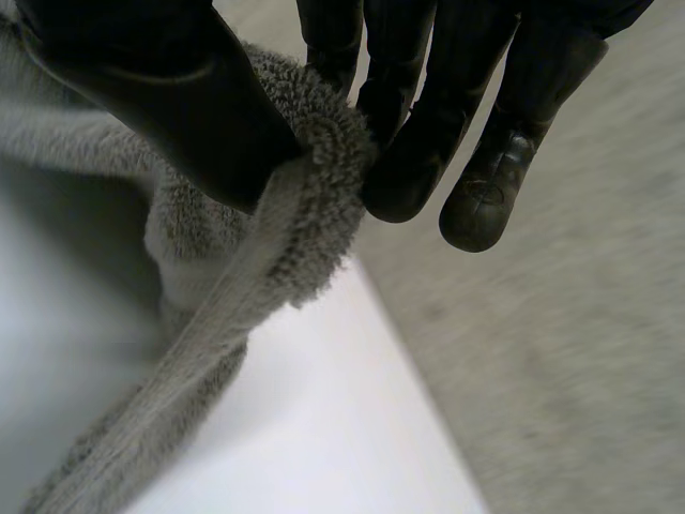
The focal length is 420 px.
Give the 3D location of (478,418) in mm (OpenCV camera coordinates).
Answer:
(196, 230, 586)

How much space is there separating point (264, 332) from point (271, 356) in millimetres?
24

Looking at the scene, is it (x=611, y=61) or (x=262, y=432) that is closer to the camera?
(x=262, y=432)

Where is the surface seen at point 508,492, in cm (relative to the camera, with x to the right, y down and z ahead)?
(23.0, 32.2, 56.4)

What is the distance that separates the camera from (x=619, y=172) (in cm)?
52.0

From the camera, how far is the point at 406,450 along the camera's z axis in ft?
1.596

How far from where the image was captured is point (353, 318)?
56.4 centimetres

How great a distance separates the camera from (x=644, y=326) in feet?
1.649

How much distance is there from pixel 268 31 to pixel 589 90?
0.558 metres

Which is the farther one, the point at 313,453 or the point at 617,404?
the point at 617,404

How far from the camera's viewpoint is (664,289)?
0.495 meters

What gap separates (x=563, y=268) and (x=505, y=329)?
0.361 feet

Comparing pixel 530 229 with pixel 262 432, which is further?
pixel 530 229

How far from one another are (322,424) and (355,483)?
0.059 metres

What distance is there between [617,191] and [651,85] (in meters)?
0.132

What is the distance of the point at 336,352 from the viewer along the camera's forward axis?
48.1cm

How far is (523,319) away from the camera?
22.25 inches

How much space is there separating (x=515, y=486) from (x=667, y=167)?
0.447 m

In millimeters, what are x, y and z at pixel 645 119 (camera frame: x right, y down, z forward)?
(375, -164, 509)

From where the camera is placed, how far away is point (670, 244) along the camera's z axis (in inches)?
19.39

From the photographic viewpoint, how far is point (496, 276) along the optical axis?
1.915 ft
